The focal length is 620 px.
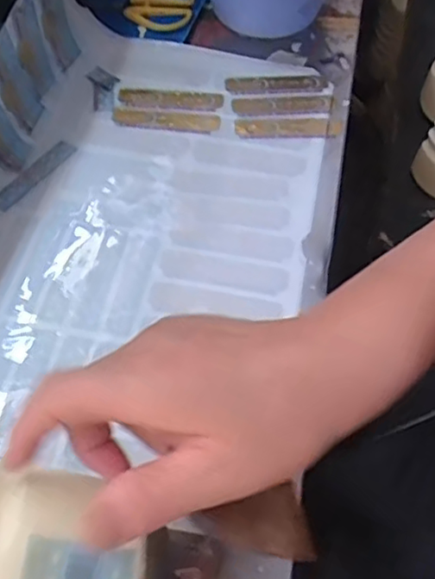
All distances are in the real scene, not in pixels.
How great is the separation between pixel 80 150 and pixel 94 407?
1.084 ft

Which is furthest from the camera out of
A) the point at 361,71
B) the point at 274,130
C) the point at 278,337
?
the point at 361,71

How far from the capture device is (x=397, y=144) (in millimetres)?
989

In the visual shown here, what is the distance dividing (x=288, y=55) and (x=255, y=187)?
0.541 ft

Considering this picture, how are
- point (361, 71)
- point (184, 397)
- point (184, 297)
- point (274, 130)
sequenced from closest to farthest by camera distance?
point (184, 397), point (184, 297), point (274, 130), point (361, 71)

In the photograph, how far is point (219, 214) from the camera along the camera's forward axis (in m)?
0.491

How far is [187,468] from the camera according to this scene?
238 mm

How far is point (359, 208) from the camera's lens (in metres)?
1.068

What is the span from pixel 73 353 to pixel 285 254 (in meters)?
0.171

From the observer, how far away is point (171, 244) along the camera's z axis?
0.470m

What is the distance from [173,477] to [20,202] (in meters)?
0.325

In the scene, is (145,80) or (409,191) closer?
(145,80)

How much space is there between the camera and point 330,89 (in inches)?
22.25

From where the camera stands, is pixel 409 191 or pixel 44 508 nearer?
pixel 44 508

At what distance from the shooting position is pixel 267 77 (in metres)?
0.570

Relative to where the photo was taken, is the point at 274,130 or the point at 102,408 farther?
the point at 274,130

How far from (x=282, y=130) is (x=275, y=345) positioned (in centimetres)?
32.4

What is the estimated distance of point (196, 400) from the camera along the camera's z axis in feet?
0.782

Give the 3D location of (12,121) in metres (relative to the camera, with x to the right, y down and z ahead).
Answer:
(-0.166, -0.136, 0.499)

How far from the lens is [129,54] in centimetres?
57.8

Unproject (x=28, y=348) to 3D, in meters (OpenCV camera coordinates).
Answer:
(-0.130, 0.041, 0.430)

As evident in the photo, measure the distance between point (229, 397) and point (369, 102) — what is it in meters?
1.290

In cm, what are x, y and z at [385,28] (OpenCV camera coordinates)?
(38.8, -60.4, 140.9)
